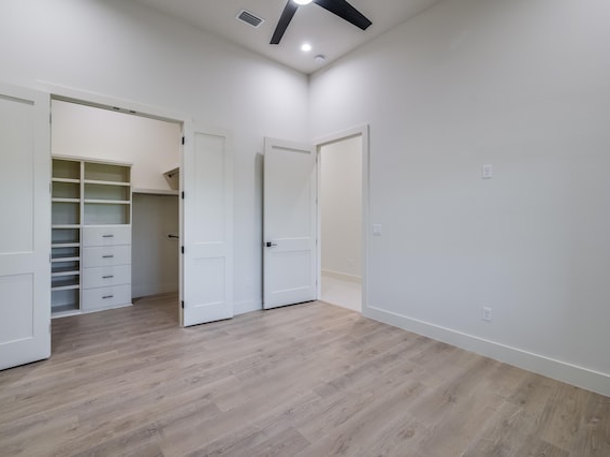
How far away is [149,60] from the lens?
10.9 ft

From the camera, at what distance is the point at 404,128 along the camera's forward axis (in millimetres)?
3540

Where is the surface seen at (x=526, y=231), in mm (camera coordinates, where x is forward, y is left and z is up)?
(2638, -1928, -22)

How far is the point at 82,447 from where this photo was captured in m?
1.60

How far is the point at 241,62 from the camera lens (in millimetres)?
4060

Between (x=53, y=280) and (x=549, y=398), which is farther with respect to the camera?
(x=53, y=280)

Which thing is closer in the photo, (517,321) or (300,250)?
(517,321)

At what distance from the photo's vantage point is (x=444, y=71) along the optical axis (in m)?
3.19

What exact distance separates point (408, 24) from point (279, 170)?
235 centimetres

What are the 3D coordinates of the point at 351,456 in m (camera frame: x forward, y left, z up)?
(1.59, -0.25, -1.23)

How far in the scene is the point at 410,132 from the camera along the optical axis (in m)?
3.48

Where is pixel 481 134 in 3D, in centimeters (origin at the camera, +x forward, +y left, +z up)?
(292, -171, 91)

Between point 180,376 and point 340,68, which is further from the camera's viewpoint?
point 340,68

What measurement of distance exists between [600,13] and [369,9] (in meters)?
1.98

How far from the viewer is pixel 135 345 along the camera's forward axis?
2.94 metres

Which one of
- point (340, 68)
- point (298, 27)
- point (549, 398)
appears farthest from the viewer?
point (340, 68)

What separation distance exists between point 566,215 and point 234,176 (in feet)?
11.5

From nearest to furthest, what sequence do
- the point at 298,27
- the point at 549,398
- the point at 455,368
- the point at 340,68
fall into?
the point at 549,398 → the point at 455,368 → the point at 298,27 → the point at 340,68

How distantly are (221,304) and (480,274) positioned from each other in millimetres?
2939

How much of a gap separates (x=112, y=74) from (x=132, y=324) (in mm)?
2854

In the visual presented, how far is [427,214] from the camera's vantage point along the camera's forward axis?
3.33m

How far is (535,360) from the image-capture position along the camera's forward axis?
8.47ft

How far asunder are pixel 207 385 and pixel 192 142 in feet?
8.80
